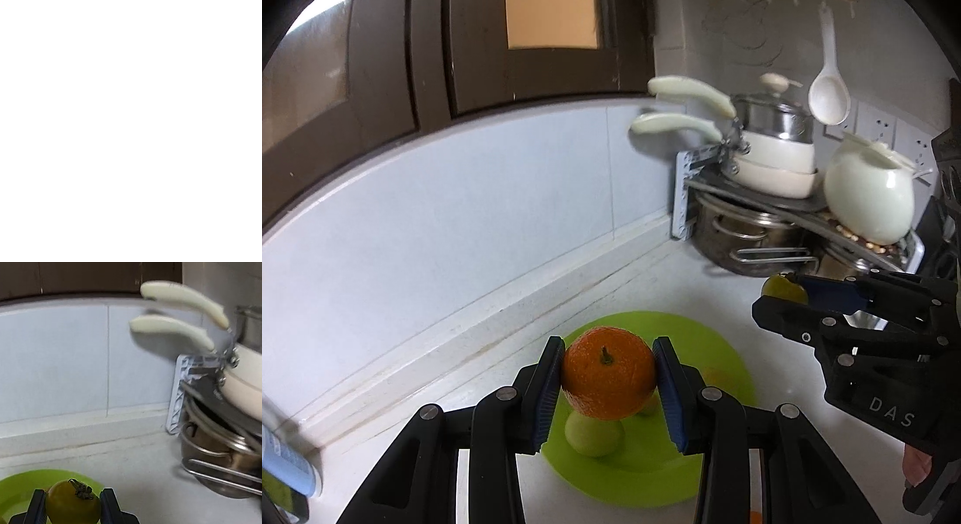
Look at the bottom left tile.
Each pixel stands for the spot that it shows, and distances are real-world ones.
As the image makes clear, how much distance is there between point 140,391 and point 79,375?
0.397ft

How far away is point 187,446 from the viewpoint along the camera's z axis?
0.373 meters

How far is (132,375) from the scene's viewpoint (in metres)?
0.407

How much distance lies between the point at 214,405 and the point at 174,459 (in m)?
0.137

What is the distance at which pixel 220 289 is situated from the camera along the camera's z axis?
39.0 centimetres

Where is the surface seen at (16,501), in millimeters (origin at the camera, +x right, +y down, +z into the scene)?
(-158, 152, 262)

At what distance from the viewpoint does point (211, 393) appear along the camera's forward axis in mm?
350

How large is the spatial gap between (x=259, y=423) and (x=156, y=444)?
0.214 meters

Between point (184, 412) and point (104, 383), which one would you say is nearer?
point (104, 383)

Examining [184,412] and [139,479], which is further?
[184,412]

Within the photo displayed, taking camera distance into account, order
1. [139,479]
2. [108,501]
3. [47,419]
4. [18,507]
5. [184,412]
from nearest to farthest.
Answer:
[108,501] < [18,507] < [139,479] < [47,419] < [184,412]

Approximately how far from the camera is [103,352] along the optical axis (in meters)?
0.368

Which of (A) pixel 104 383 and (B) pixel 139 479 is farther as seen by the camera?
(A) pixel 104 383

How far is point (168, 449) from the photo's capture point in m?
0.425

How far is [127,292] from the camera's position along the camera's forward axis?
0.408 meters

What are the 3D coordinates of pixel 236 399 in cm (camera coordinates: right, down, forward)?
(15.4, 0.3, 30.4)

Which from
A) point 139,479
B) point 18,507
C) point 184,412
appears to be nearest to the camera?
point 18,507

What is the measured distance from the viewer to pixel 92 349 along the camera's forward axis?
0.358m

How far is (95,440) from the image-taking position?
0.414m

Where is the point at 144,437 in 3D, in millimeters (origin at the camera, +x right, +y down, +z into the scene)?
(29, 88, 452)

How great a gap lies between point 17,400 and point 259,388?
366mm

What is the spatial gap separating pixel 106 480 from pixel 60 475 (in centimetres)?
7.4

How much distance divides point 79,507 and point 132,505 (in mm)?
235
